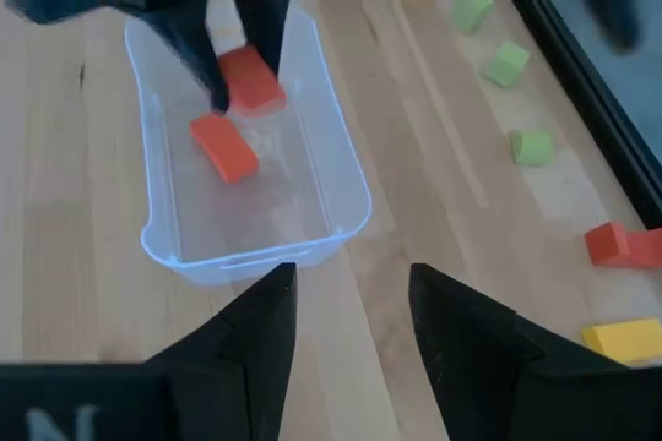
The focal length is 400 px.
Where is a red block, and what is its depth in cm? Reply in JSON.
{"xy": [618, 249], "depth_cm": 33.0}
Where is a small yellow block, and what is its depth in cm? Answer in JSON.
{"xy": [631, 341], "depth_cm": 31.1}
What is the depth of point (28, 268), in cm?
28.3
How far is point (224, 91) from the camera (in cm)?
23.6
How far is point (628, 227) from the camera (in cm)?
37.4
